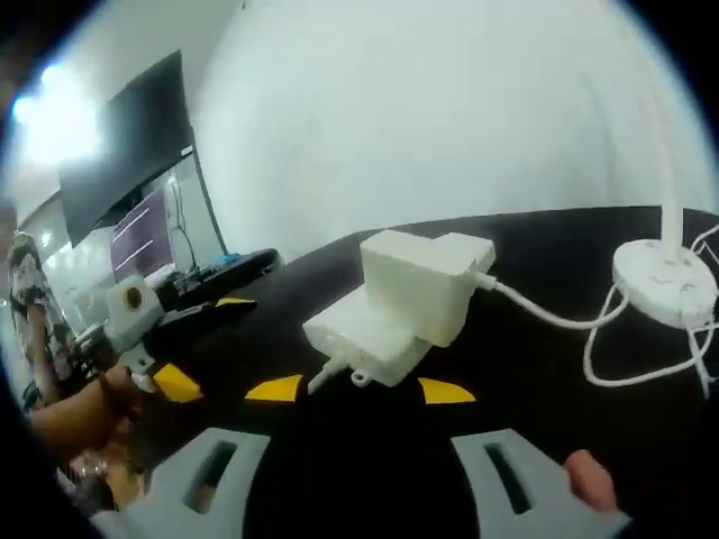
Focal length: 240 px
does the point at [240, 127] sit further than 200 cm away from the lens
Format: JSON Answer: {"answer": false}
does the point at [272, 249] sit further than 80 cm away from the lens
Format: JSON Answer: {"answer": true}
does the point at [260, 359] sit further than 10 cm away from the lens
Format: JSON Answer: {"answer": true}
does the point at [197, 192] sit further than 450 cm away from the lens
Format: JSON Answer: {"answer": false}
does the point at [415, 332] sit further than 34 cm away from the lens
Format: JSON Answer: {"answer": false}
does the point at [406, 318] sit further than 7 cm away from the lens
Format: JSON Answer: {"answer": true}
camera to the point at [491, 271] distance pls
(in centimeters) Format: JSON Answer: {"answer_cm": 23.4}
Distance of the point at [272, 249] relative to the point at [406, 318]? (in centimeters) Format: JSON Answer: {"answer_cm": 131.6}
